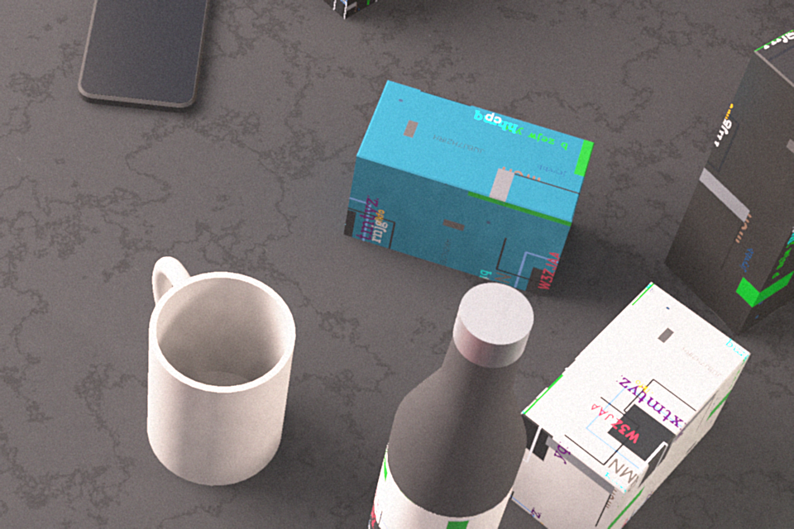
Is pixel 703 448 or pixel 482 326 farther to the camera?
pixel 703 448

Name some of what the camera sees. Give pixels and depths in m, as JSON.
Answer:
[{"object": "box", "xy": [466, 188], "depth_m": 0.919}]

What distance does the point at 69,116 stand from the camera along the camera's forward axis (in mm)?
1008

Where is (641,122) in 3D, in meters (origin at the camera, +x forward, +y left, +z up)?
(1.065, -0.155, 0.090)

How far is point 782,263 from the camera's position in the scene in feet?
3.037

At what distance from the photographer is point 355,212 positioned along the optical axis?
0.961 m

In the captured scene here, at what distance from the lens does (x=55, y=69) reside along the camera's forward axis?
3.377 feet

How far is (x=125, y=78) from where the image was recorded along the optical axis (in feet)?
3.349

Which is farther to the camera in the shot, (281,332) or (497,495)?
(281,332)

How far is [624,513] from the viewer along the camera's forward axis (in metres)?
0.859

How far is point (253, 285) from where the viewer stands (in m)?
0.841

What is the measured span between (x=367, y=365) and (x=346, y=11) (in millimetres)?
266

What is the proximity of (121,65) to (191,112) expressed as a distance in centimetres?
5.3

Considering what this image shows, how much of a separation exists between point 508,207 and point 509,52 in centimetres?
19.8

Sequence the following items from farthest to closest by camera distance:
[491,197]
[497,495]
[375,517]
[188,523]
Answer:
[491,197] > [188,523] > [375,517] > [497,495]

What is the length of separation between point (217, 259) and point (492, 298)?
31.5cm

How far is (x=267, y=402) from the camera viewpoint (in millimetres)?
825

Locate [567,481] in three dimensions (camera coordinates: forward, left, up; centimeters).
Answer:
(84.1, -8.5, -10.9)
